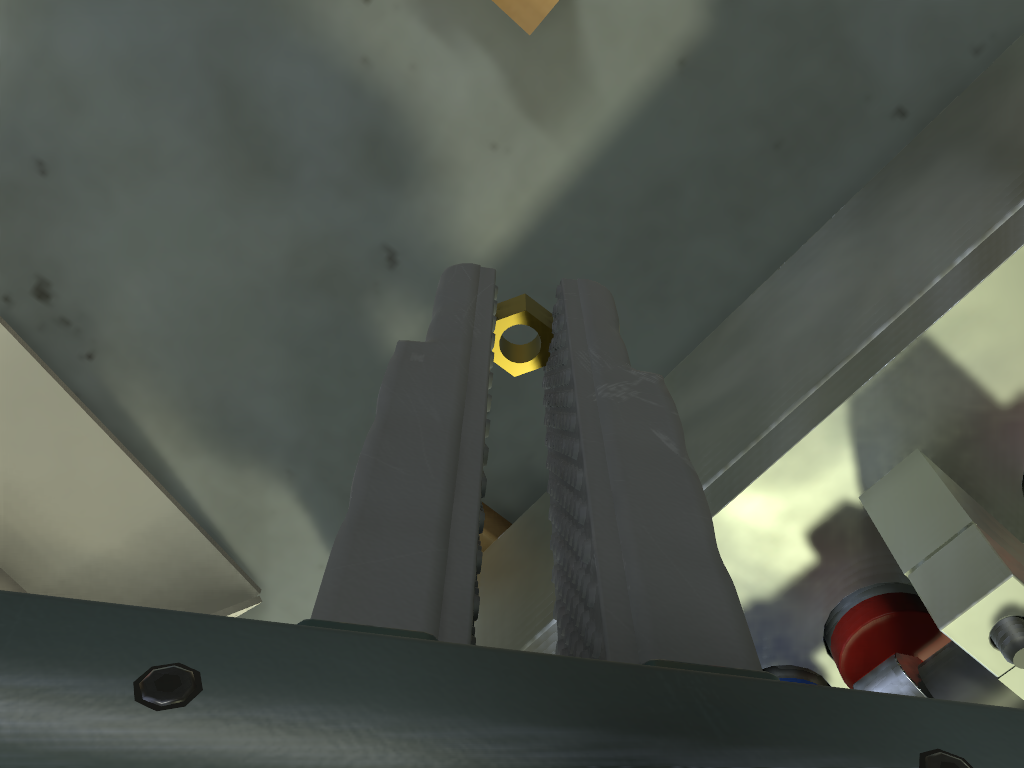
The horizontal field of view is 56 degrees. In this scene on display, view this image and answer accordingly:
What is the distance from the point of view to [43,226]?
0.350 meters

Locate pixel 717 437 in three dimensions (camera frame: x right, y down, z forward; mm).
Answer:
(62, 16, 291)

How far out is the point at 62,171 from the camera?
0.341 metres

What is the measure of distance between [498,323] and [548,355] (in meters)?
0.013

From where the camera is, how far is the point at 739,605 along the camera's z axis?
107 millimetres

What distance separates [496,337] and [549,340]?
0.036 ft

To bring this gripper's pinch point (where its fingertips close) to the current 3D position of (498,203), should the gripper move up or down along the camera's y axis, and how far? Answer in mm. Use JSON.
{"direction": "up", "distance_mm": 51}

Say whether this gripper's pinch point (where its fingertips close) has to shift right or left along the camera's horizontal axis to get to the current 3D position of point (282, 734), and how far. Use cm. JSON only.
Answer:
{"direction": "left", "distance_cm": 1.8}

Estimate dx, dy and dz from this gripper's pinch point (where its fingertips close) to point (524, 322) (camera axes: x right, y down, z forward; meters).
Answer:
(0.001, 0.000, -0.009)

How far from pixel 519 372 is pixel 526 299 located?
0.050 feet

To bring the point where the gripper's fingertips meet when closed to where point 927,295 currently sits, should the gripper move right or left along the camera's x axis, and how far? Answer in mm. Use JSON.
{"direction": "right", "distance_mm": 105}

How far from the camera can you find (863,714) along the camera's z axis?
0.256 ft

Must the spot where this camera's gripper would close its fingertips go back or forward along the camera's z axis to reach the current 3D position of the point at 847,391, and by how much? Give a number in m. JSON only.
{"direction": "forward", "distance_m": 0.044}

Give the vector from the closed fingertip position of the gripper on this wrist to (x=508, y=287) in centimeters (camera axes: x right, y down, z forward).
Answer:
(-0.3, -2.3, 15.1)

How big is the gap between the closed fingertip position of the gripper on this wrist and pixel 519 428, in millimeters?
178

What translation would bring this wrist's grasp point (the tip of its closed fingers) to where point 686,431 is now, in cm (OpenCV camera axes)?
(5.4, 2.8, 10.2)

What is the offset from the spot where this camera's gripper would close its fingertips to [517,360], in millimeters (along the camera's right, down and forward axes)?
(-1, 8, -4)

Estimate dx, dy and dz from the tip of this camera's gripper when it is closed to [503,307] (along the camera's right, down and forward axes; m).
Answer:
(-0.004, -0.003, -0.004)

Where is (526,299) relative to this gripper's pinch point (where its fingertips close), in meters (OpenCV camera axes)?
(0.001, -0.005, -0.004)

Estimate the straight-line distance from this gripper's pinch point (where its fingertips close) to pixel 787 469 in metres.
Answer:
0.095
